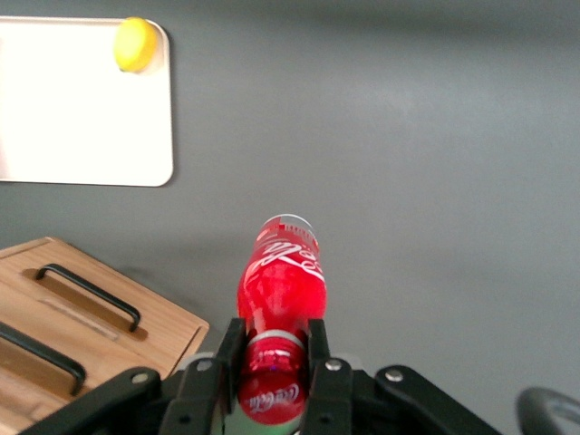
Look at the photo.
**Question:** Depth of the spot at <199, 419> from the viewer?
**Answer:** About 83 millimetres.

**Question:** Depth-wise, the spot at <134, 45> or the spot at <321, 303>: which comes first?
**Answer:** The spot at <321, 303>.

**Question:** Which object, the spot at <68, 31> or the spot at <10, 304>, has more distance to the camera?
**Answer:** The spot at <68, 31>.

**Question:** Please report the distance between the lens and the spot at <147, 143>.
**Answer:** About 601 millimetres.

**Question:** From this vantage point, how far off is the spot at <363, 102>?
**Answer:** About 581 millimetres.

